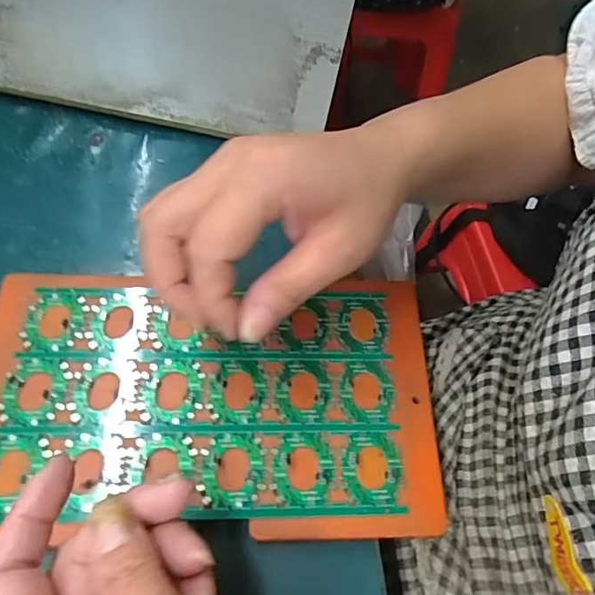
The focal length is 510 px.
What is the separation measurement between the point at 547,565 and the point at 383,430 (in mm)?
91

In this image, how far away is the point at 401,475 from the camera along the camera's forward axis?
0.837ft

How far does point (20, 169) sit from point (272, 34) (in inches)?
8.57

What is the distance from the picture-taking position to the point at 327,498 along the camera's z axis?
250mm

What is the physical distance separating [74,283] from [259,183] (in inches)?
6.30

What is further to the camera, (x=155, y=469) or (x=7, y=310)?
(x=7, y=310)

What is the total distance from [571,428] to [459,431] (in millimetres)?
113

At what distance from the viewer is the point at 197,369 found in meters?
0.279

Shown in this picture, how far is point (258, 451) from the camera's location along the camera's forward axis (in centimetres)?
26.0

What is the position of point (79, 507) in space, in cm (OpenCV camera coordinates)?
(-9.8, 9.5, 24.7)

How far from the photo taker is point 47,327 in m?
0.289

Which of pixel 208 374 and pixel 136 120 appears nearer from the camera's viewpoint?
pixel 208 374

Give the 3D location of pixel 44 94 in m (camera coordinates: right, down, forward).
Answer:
(-0.188, -0.153, 0.385)

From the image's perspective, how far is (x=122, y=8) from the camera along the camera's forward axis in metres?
0.411

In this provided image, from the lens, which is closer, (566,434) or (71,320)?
(566,434)

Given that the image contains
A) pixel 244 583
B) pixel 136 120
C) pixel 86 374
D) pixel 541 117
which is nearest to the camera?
pixel 244 583

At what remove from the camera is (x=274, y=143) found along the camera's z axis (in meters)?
0.204

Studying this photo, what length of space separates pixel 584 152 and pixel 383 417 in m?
0.210

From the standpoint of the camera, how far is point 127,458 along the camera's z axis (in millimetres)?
258

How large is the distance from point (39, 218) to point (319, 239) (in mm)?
223

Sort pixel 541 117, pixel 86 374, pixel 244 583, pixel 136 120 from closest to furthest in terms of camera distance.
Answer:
pixel 244 583 < pixel 86 374 < pixel 541 117 < pixel 136 120

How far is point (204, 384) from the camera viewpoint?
0.906 ft

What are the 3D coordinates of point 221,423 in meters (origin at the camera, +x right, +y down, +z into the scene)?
(-0.038, 0.063, 0.267)
